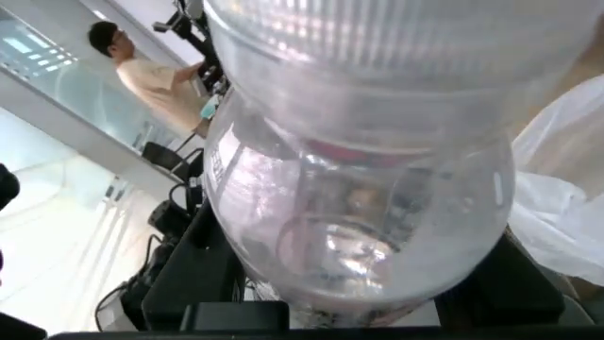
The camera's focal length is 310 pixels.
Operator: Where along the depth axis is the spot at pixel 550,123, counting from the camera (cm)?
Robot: The depth is 44.1 centimeters.
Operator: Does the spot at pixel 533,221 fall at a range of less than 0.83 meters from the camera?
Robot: yes
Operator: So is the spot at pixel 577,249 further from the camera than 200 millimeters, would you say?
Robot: yes
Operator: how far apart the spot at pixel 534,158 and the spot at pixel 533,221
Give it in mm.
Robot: Roughly 105 millimeters in a straight line.
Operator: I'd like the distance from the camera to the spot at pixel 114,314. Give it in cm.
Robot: That's 52.0 centimeters.
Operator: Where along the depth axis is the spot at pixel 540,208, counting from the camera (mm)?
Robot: It's roughly 397 millimeters from the lens.
